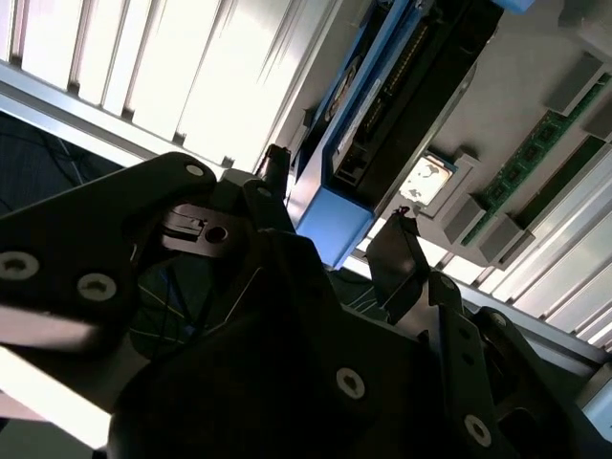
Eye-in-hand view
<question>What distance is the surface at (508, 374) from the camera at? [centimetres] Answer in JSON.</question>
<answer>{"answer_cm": 10.1}</answer>
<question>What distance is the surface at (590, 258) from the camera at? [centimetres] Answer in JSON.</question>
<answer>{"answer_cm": 31.7}</answer>
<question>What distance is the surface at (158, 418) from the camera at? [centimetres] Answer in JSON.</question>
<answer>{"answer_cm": 5.4}</answer>
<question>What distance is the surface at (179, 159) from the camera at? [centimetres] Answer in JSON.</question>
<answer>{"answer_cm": 10.5}</answer>
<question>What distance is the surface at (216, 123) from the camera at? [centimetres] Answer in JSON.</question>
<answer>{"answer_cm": 27.3}</answer>
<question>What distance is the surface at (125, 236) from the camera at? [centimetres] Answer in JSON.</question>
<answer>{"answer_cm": 7.7}</answer>
